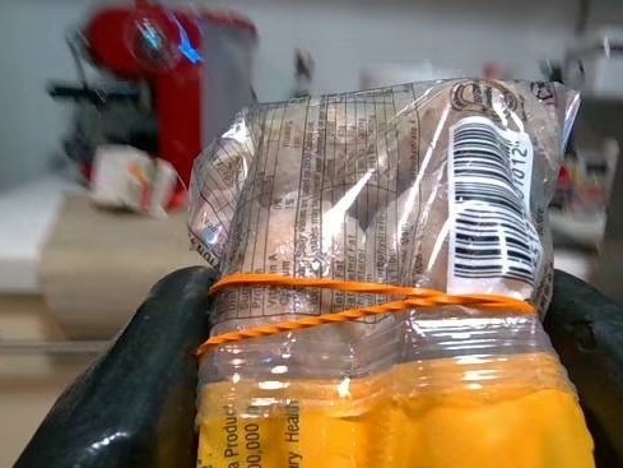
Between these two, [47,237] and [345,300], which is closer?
[345,300]

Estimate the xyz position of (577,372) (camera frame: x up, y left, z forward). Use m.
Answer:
(-0.019, -0.037, 0.071)

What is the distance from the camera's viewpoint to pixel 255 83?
1.003 m

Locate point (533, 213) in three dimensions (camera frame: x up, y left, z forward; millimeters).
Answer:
(3, -36, 82)

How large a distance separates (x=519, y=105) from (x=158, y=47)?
78.2 centimetres

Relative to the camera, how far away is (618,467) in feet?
0.205

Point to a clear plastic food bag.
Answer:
(386, 228)

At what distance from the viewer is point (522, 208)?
0.264 feet

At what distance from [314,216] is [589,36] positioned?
42.76 inches

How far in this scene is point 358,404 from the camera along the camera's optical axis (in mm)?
67

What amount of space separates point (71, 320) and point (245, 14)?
0.687 m

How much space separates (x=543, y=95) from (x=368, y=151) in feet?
0.121

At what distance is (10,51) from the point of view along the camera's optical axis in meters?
0.949

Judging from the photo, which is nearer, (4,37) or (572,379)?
(572,379)

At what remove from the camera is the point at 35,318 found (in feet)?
1.678

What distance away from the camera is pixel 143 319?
7.3 centimetres

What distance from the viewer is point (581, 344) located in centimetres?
7.1
